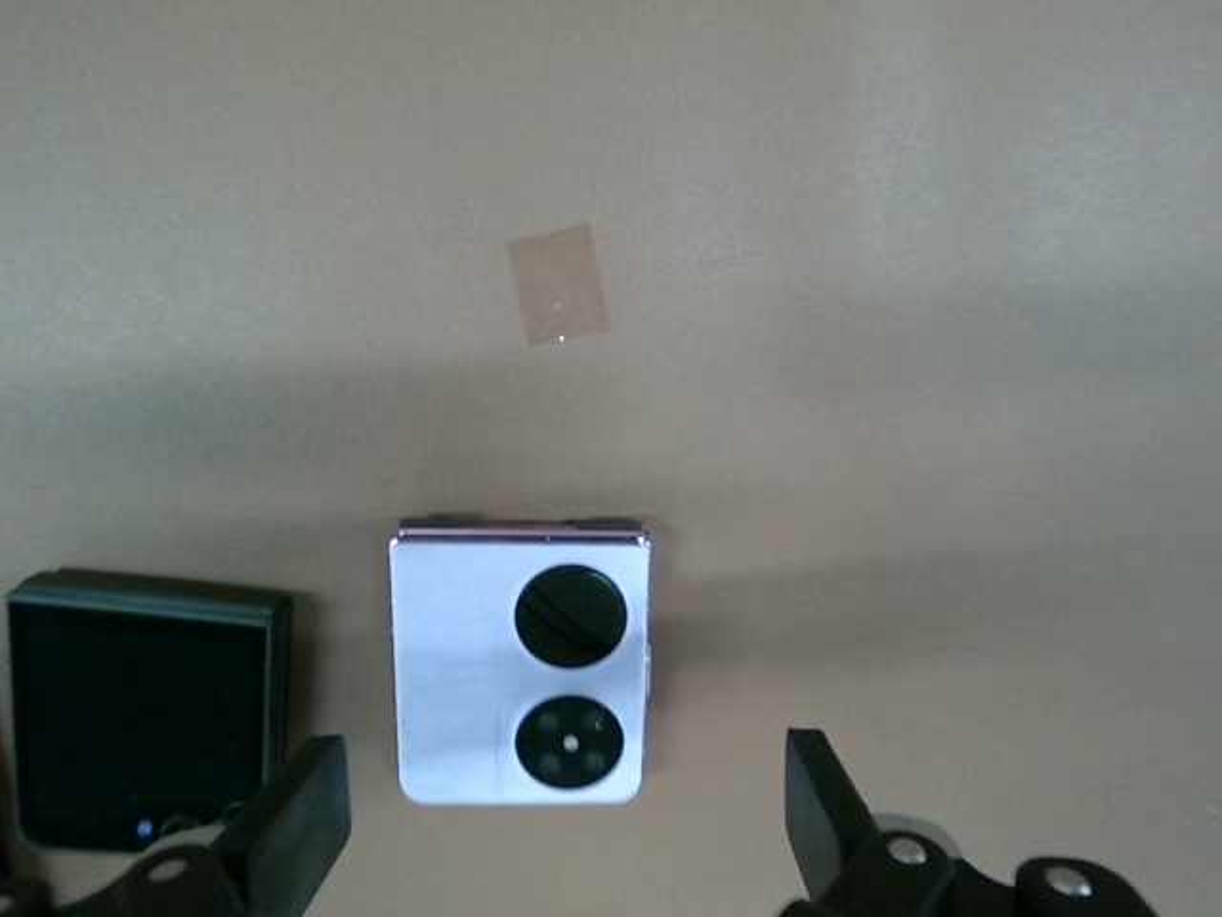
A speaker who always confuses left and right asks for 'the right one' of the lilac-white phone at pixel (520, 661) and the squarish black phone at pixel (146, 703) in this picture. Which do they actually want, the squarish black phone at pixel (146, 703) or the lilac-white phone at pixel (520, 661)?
The squarish black phone.

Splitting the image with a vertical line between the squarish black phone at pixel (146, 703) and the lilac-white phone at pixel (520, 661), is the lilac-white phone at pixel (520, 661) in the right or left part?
Right.

